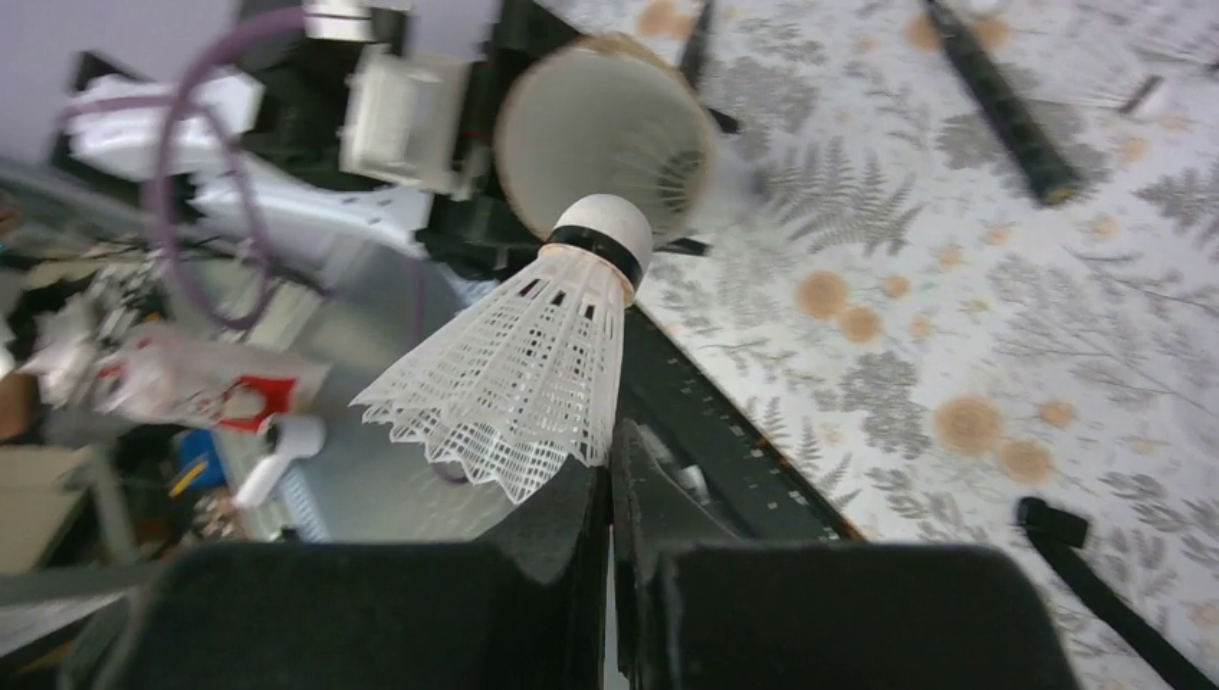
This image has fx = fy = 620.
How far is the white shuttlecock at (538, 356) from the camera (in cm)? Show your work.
Actual span ≈ 3.9 cm
Endpoints: (485, 297), (610, 436)
Span in pixels = sqrt((610 - 485)^2 + (436 - 297)^2) = 187 px
Distance from the camera = focal length * actual span / span in pixels = 620 * 3.9 / 187 = 12.9 cm
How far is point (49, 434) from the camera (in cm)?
130.1
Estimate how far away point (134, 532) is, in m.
2.343
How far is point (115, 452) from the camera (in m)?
2.416
